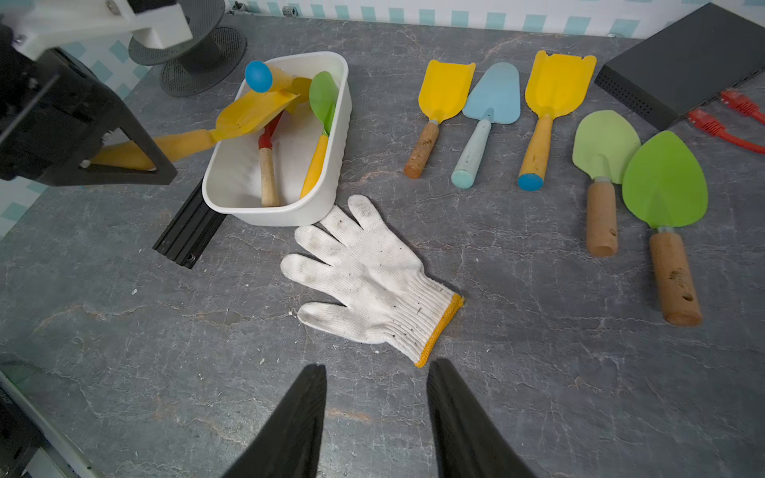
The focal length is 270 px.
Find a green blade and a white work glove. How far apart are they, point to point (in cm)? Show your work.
Green blade: pixel (665, 196), depth ≈ 28.6 cm
White work glove: pixel (399, 309), depth ≈ 28.4 cm
Gap across the image ≈ 30.6 cm
Depth gap = 28.6 − 28.4 = 0.2 cm
Straight-line distance = √(gap across the image² + depth gap²) = √(30.6² + 0.2²) = 30.6 cm
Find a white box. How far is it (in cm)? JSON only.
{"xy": [232, 176], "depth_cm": 37.3}
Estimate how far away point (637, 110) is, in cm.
33.1
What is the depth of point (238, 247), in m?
0.366
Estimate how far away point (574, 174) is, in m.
0.318
